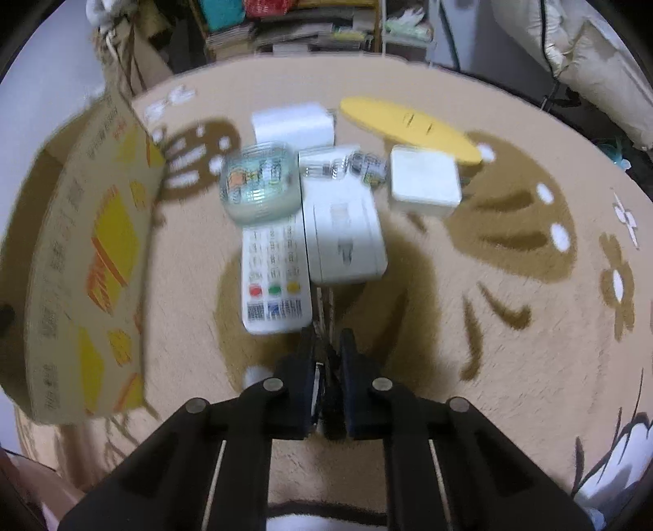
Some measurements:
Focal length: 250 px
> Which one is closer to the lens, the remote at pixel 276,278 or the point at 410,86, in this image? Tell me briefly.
The remote at pixel 276,278, I think.
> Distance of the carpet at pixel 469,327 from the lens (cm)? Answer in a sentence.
The depth is 14.3 cm.
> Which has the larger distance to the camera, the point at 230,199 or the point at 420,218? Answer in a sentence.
The point at 420,218 is further away.
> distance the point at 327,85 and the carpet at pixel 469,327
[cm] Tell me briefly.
About 28.2 cm.
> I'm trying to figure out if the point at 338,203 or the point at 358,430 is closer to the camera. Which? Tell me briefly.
The point at 358,430.
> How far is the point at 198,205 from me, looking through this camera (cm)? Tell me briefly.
Looks like 18.7 cm.
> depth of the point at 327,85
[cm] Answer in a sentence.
The point at 327,85 sits about 23.3 cm away.
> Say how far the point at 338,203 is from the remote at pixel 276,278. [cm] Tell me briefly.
Roughly 6.5 cm.
